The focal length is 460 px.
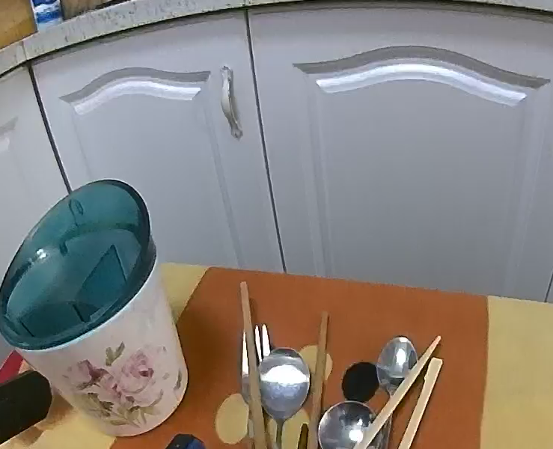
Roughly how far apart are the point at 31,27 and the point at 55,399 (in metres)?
0.991

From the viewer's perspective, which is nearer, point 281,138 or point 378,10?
point 378,10

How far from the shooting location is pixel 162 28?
62.3 cm

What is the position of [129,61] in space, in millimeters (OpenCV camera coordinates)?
(-238, -261, 676)

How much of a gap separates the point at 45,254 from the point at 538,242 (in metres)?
0.618

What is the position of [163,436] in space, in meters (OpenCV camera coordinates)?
(-0.087, 0.146, 0.301)

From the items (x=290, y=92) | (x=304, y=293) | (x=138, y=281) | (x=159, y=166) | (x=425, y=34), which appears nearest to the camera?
(x=138, y=281)

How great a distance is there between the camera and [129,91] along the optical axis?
708mm

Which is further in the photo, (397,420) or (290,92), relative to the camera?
(290,92)

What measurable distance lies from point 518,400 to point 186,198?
0.642 metres

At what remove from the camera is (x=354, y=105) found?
597 millimetres

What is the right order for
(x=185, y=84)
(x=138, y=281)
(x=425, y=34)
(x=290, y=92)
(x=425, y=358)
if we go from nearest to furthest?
(x=138, y=281) < (x=425, y=358) < (x=425, y=34) < (x=290, y=92) < (x=185, y=84)

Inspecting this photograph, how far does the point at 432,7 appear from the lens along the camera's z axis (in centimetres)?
48.3

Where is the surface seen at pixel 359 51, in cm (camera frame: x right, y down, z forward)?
(9.5, -22.3, 55.3)

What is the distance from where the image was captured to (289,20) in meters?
0.563

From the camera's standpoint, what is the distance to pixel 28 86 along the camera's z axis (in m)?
0.755

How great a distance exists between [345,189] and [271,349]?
37.0 cm

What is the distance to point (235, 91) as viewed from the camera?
2.122 ft

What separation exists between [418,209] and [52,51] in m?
0.676

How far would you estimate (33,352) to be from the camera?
9.24 inches

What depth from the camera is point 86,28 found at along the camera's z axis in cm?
64.0

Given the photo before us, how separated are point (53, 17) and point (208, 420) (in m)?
1.087

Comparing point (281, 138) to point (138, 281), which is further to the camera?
point (281, 138)
